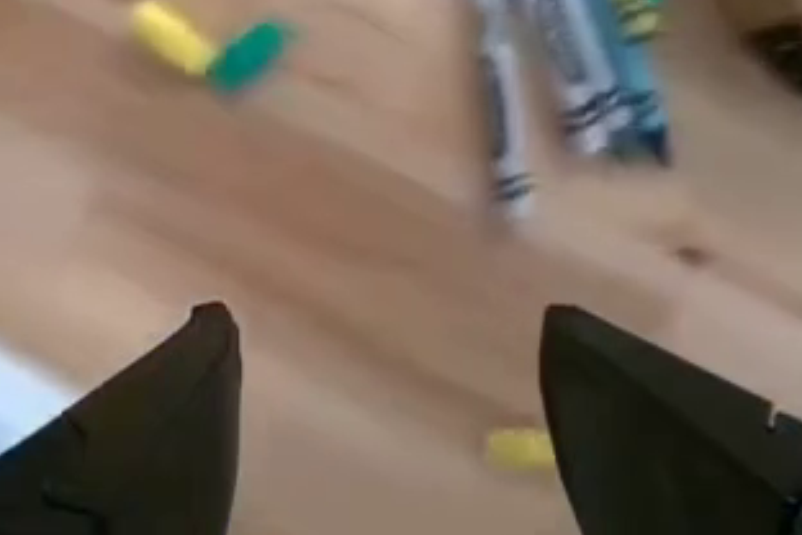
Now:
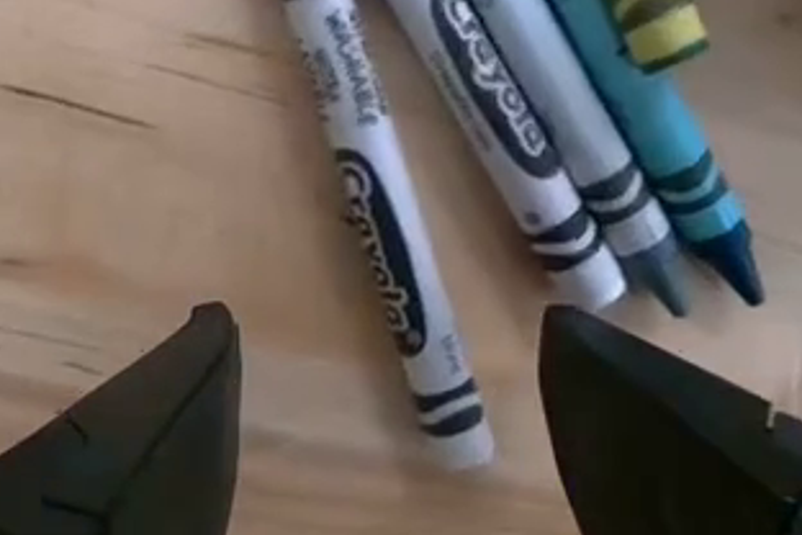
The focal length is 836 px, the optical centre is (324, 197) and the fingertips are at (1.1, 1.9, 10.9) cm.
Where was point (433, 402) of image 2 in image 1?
[504, 182]
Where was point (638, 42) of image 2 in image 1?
[626, 29]
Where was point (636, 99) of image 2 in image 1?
[620, 56]
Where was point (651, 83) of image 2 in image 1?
[628, 50]
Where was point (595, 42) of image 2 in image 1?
[606, 26]
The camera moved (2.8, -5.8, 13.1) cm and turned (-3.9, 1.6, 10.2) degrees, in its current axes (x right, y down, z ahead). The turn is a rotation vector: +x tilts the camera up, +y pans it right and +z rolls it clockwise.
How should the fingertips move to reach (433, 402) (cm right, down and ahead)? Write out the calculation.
Match in image 1: (504, 182)
Lens distortion: small
Without the rotation = (504, 182) rotated by (3.9, -1.6, -10.2) degrees = (470, 96)
Parallax in y = 96 - 402 = -306 px
Pixels from centre = 96 - 197 = -101 px
Depth = (focal length * move down - pixels from centre * move ahead) / parallax = (836 * (-5.8) - (-101) * 13.1) / (-306) = (-4848.8 - (-1323.1)) / (-306) = -3525.7 / (-306) = 11.5 cm
Right of the camera = (x - centre x) * depth / focal length = (433 - 324) * 11.5 / 836 = 1.5 cm
Down from the camera = (y - centre y) * depth / focal length = (402 - 197) * 11.5 / 836 = 2.8 cm
Offset = (right, down, depth) - fingertips = (1.5, 2.8, 11.5) - (1.1, 1.9, 10.9) = (0.4, 0.9, 0.6) cm
Would the fingertips close on that exact spot? maybe
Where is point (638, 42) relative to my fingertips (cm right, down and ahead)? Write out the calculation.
Match in image 1: (626, 29)
Lens distortion: small
Without the rotation = (626, 29) rotated by (3.9, -1.6, -10.2) degrees = (565, -79)
Parallax in y = -79 - 42 = -121 px
Pixels from centre = -79 - 197 = -276 px
Depth = (focal length * move down - pixels from centre * move ahead) / parallax = (836 * (-5.8) - (-276) * 13.1) / (-121) = (-4848.8 - (-3615.6)) / (-121) = -1233.2 / (-121) = 10.2 cm
Right of the camera = (x - centre x) * depth / focal length = (638 - 324) * 10.2 / 836 = 3.8 cm
Down from the camera = (y - centre y) * depth / focal length = (42 - 197) * 10.2 / 836 = -1.9 cm
Offset = (right, down, depth) - fingertips = (3.8, -1.9, 10.2) - (1.1, 1.9, 10.9) = (2.7, -3.8, -0.7) cm
Would the fingertips close on that exact spot? no
